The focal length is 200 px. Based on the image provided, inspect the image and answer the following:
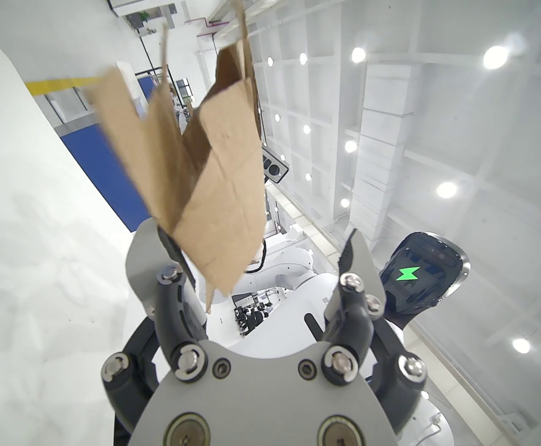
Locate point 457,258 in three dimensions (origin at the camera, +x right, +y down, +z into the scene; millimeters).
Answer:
(437, 66, 430)

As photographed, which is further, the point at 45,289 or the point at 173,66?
the point at 173,66

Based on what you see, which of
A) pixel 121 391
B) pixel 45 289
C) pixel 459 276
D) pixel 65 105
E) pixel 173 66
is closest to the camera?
pixel 121 391

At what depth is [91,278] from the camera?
42.6 centimetres

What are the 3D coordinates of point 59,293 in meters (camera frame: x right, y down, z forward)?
(-0.359, 0.114, 0.331)

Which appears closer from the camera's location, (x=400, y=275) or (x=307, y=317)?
(x=307, y=317)

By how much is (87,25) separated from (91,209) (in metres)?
4.443

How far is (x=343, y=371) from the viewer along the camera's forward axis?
5.6 cm

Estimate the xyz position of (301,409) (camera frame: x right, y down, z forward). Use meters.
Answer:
(0.010, 0.048, 0.051)

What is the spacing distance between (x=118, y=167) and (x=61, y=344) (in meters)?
0.981

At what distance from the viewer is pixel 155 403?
5.2 cm

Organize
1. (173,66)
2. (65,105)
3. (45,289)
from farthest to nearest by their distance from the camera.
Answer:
1. (173,66)
2. (65,105)
3. (45,289)

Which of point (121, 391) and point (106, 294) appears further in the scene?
point (106, 294)

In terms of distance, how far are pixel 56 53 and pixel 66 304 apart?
2947 millimetres

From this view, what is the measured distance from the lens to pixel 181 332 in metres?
0.069

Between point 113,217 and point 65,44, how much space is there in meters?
3.004

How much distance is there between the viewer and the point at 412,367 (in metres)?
0.065

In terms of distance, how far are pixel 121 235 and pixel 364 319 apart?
72.7 centimetres

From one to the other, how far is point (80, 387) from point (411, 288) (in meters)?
0.713

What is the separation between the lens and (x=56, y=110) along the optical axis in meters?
1.586

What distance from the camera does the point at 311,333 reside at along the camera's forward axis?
446mm

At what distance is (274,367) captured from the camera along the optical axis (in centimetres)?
6.1

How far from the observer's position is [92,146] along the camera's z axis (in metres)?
0.929
